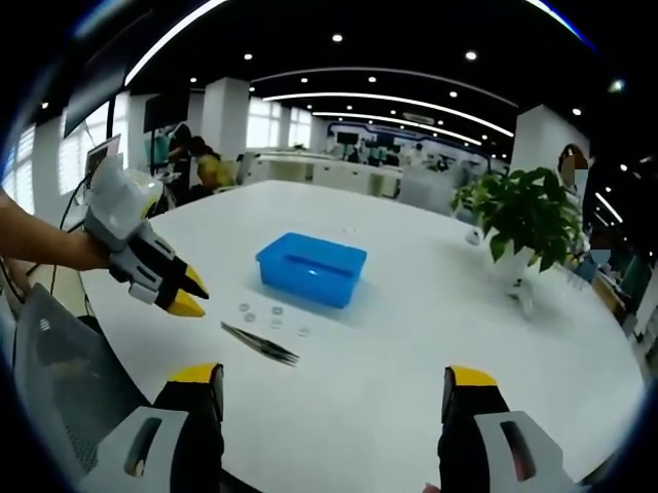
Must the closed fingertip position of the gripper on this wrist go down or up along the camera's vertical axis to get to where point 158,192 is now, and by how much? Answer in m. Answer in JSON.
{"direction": "up", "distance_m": 0.131}

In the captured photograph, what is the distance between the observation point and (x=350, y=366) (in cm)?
24.6

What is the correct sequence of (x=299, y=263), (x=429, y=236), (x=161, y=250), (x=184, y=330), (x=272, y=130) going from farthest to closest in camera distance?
(x=272, y=130) → (x=429, y=236) → (x=299, y=263) → (x=184, y=330) → (x=161, y=250)

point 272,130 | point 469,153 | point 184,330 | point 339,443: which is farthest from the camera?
point 272,130

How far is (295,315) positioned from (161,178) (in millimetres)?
2204

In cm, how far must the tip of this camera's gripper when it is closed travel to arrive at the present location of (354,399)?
12.3

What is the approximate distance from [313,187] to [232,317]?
98.1 cm

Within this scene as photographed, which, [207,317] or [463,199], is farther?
[463,199]

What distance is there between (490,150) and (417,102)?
2322mm

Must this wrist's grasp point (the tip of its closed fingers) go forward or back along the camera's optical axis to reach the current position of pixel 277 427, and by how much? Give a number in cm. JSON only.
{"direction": "forward", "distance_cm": 4.0}

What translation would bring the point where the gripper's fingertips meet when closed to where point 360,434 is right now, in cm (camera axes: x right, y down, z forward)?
(2.5, 11.3, 4.2)

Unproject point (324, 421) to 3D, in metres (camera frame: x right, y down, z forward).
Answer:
(-0.008, 0.164, 0.179)

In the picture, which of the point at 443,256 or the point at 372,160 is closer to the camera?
the point at 443,256

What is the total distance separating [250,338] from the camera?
263 mm

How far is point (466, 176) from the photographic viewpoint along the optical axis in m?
2.592

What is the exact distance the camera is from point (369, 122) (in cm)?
460.3

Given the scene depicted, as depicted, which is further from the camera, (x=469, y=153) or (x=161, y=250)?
(x=469, y=153)

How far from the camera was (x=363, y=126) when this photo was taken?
4697 millimetres

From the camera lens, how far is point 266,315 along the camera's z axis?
0.304m

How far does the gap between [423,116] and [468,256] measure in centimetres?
523.3

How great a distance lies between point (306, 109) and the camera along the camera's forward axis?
15.333 feet

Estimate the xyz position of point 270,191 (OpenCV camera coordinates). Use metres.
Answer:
(-0.293, -0.338, 0.979)

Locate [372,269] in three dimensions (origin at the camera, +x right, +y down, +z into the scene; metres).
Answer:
(0.086, 0.016, 0.453)

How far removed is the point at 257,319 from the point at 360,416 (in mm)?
191

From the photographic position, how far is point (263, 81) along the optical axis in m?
3.265

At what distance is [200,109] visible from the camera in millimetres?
3181

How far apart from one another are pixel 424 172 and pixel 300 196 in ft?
3.679
